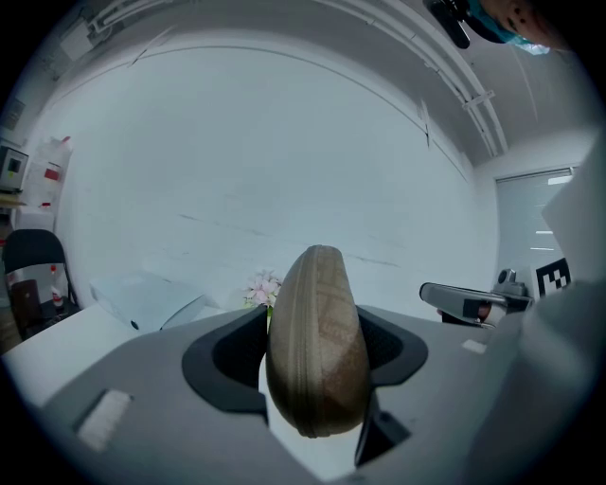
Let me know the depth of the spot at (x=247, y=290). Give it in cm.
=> 48.6 centimetres or so.
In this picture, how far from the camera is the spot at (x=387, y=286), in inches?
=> Its depth is about 26.0 inches.
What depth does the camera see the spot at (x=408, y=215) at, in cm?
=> 69.1 centimetres.
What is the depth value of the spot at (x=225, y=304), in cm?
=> About 46.6 centimetres.
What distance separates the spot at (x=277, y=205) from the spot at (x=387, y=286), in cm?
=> About 66.1 centimetres, straight-line.
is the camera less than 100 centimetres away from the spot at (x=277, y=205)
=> yes
